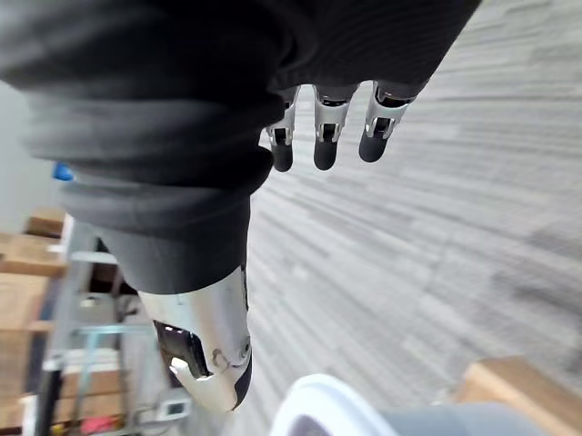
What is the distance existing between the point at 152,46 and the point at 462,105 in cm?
80.1

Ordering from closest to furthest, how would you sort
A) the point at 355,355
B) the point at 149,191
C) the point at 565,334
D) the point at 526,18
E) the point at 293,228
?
the point at 149,191 → the point at 565,334 → the point at 526,18 → the point at 355,355 → the point at 293,228

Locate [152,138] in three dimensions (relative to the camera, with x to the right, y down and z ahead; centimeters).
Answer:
(-2.1, -1.4, 4.5)

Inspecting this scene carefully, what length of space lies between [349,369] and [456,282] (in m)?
0.40

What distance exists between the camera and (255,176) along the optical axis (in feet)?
0.20

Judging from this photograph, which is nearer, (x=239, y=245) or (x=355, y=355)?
(x=239, y=245)

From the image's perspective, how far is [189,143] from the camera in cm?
4.7

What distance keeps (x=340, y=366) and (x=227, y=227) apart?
0.90 m

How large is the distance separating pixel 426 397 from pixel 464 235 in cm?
37.6

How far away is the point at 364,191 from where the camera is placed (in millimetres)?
849

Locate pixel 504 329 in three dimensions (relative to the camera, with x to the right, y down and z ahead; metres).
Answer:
(0.419, 0.193, 0.523)

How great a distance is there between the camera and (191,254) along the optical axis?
6.0 centimetres

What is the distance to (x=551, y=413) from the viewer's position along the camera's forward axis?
31.7 centimetres

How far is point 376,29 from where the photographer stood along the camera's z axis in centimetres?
6.2

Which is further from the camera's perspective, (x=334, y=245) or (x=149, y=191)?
(x=334, y=245)

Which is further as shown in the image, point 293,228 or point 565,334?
point 293,228

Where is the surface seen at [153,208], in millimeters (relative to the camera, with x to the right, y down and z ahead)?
(-24, -4, 51)

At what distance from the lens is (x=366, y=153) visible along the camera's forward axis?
0.577ft

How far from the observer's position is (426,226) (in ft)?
2.22

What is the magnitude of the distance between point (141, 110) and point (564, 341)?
67.1cm

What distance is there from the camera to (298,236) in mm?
1077

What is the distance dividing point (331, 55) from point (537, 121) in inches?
27.24

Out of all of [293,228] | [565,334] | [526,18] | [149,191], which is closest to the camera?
[149,191]
